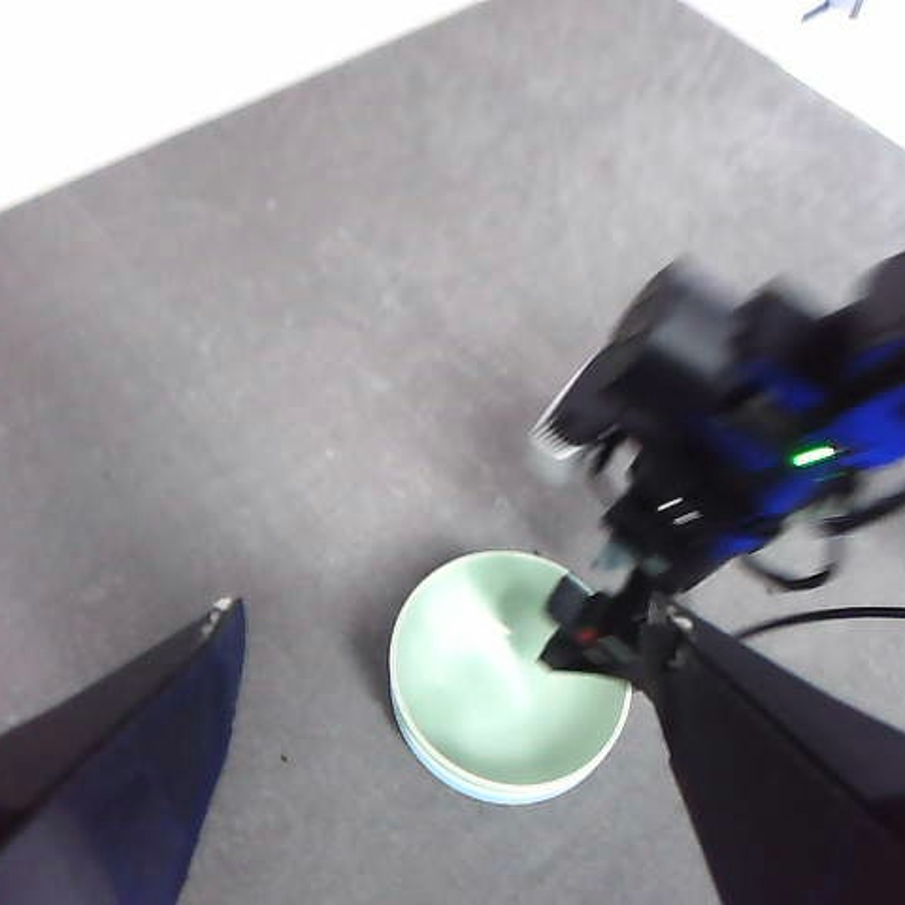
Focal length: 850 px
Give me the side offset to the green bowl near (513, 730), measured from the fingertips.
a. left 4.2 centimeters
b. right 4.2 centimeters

b

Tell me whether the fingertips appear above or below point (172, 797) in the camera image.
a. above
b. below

a

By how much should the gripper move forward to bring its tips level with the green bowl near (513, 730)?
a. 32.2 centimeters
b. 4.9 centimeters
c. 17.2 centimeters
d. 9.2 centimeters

a

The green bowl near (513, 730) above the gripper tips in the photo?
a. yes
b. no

b

